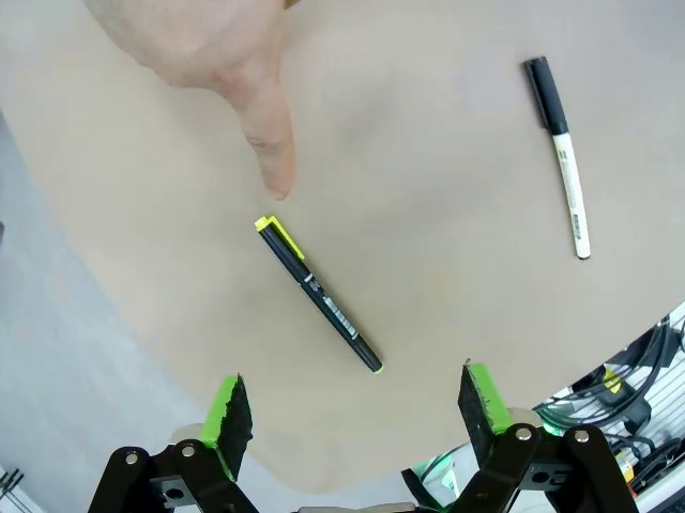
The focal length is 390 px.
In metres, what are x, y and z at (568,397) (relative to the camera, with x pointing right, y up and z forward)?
(0.292, -0.176, 0.416)

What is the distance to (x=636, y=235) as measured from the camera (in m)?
0.233

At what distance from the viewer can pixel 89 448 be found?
1588 millimetres

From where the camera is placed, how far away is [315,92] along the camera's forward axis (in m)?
0.217

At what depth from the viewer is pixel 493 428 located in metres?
0.097

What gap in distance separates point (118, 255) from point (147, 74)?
0.134m

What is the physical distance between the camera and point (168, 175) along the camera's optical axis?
23.8 centimetres

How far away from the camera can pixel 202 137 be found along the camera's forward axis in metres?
0.229

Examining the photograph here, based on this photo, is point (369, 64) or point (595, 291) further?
point (595, 291)

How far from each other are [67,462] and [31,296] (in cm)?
116.4

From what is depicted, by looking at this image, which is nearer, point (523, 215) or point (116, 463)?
point (116, 463)

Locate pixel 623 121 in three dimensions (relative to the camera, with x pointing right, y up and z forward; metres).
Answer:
(0.197, 0.097, 0.207)

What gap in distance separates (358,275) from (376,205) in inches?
1.87

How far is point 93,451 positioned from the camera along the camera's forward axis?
62.66 inches

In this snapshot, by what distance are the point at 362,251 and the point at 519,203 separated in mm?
108

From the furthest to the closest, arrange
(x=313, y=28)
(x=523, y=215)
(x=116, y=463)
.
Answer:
(x=523, y=215) → (x=313, y=28) → (x=116, y=463)

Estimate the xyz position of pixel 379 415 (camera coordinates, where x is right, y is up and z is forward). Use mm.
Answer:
(31, -124, 291)

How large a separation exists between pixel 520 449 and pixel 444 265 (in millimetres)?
172

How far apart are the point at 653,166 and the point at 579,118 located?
7.8 cm

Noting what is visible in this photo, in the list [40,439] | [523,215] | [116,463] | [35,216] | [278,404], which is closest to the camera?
[116,463]

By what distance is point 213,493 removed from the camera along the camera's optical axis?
79 millimetres

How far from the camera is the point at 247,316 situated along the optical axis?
0.879 feet

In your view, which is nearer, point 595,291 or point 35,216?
point 595,291
